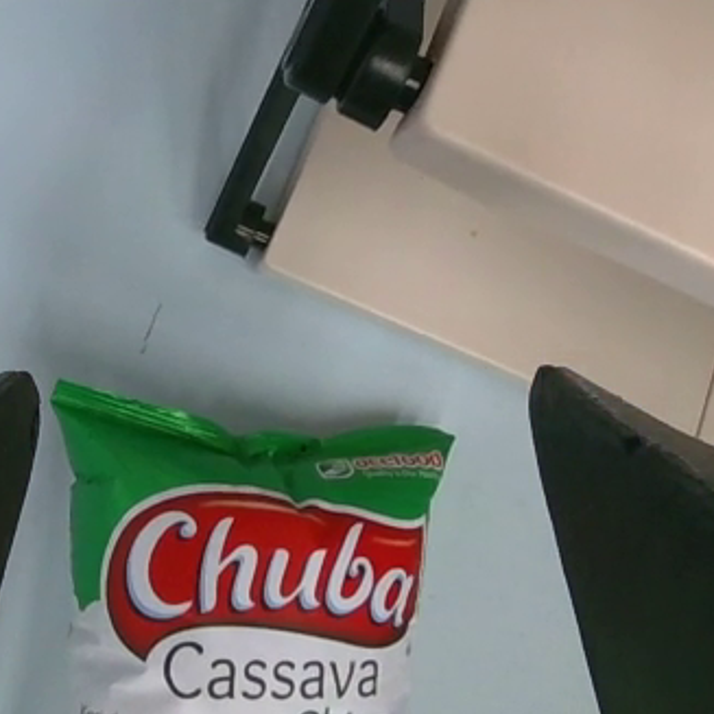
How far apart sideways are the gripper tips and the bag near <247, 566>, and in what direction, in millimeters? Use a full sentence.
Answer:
For the fingers to line up with the bag near <247, 566>, the hand should shift 14 mm left.
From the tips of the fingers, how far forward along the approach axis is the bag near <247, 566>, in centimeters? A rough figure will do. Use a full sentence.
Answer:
In the gripper's forward direction, the gap from the tips to the bag near <247, 566> measures 4 cm.
